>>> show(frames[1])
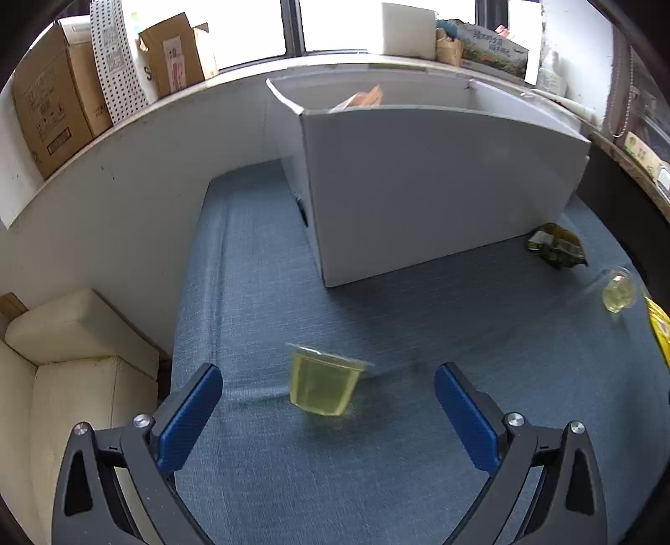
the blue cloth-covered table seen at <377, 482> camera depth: 0.107 m.
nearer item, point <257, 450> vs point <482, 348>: Point <257, 450>.
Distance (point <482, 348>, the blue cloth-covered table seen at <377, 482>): 0.106 m.
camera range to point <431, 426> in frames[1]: 0.122 m.
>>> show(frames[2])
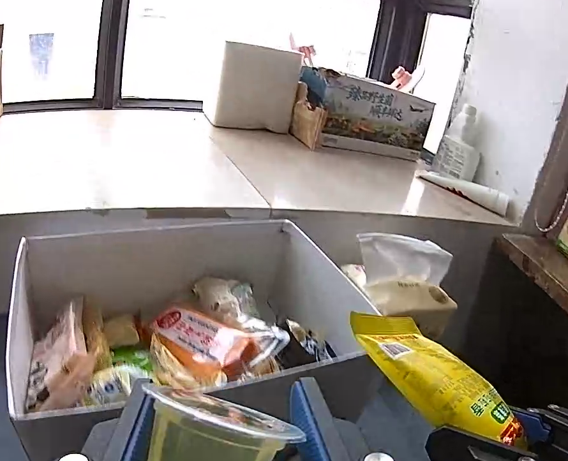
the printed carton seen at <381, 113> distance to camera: 0.813 m.
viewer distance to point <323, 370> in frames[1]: 0.116 m.
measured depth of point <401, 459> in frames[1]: 0.113 m.
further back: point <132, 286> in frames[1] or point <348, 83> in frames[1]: Point <132, 286> in frames[1].
